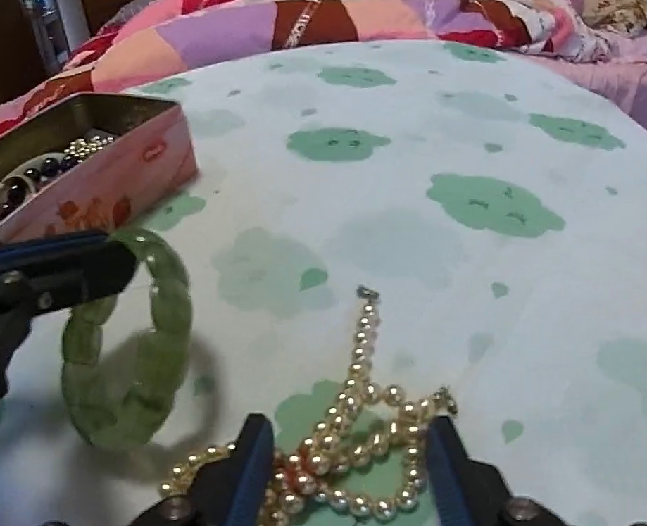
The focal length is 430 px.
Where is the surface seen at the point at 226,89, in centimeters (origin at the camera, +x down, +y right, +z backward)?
(-15.8, -8.7, -36.0)

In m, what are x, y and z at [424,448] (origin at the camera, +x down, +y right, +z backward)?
(0.053, 0.029, -0.113)

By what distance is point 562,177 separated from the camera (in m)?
0.21

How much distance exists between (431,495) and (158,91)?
1.327 feet

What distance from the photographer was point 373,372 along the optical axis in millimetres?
141

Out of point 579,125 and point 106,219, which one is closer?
point 106,219

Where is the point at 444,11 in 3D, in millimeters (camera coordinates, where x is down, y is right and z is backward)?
(-636, 287, -914)

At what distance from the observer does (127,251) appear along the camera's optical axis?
0.441 ft

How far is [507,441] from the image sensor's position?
0.11 meters

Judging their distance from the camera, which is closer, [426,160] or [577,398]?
[577,398]

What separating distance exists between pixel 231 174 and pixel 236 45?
2.229ft

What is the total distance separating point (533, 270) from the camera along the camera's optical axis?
6.60 inches

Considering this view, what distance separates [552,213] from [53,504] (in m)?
0.25

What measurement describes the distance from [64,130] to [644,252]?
0.40m

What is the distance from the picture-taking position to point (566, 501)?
0.311 ft

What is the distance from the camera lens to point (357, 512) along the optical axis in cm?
10.2

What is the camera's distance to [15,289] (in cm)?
9.5

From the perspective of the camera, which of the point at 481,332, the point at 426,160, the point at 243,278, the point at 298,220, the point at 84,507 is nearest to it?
the point at 84,507

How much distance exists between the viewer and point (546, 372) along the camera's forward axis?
0.428 feet

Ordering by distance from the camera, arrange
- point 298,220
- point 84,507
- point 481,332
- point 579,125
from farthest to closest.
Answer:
point 579,125
point 298,220
point 481,332
point 84,507

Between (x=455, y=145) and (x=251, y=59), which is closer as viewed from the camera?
(x=455, y=145)

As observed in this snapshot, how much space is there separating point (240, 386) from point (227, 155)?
17.2cm

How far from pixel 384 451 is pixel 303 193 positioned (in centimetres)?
14.5
